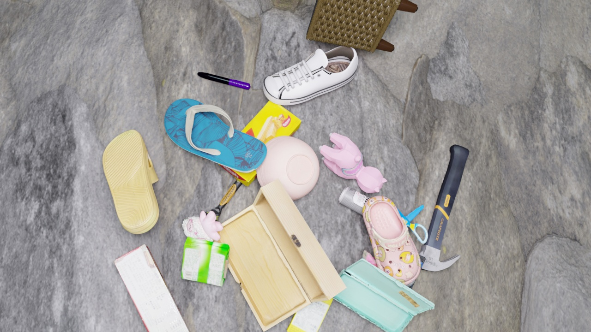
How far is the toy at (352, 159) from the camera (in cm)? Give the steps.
Edge pixels: (329, 134), (382, 187)
Actual size parallel to the image plane ≈ 16.9 cm
Size in pixels = sqrt((382 - 329)^2 + (187 - 134)^2) = 75 px
Focal length ≈ 420 px
Depth = focal length * actual size / size in pixels = 420 * 16.9 / 75 = 94.6 cm
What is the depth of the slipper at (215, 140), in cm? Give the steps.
Edge pixels: (165, 114), (266, 155)
Actual size parallel to the image plane ≈ 24.3 cm
Size in pixels = sqrt((266 - 165)^2 + (155 - 114)^2) = 109 px
Depth = focal length * actual size / size in pixels = 420 * 24.3 / 109 = 93.6 cm
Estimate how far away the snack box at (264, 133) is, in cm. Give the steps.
Edge pixels: (286, 109), (230, 174)
Actual size parallel to the image plane ≈ 20.0 cm
Size in pixels = sqrt((286 - 230)^2 + (174 - 109)^2) = 86 px
Depth = focal length * actual size / size in pixels = 420 * 20.0 / 86 = 97.7 cm
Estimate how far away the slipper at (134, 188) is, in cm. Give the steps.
Edge pixels: (119, 135), (147, 231)
Actual size parallel to the image plane ≈ 22.3 cm
Size in pixels = sqrt((147 - 119)^2 + (231 - 135)^2) = 100 px
Depth = focal length * actual size / size in pixels = 420 * 22.3 / 100 = 93.7 cm
